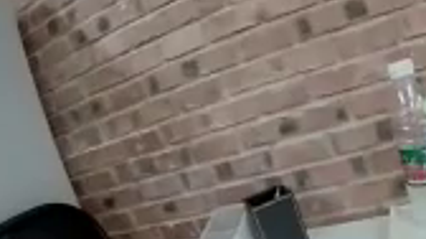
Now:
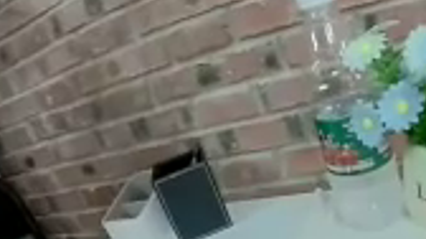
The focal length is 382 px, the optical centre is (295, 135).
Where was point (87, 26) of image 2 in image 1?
[183, 86]
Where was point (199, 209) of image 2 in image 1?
[284, 233]
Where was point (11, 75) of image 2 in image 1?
[101, 124]
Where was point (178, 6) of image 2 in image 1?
[266, 72]
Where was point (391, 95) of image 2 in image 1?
out of view
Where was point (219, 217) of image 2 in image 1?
out of view
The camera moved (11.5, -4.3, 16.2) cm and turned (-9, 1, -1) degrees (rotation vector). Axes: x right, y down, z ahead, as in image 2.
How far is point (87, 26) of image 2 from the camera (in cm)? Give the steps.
Same point in image 1: (183, 86)
Lens distortion: too large to triangulate
Depth by eye ~ 62.3 cm
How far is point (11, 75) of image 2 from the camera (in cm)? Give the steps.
Same point in image 1: (101, 124)
Lens distortion: too large to triangulate
Depth by eye ~ 71.6 cm
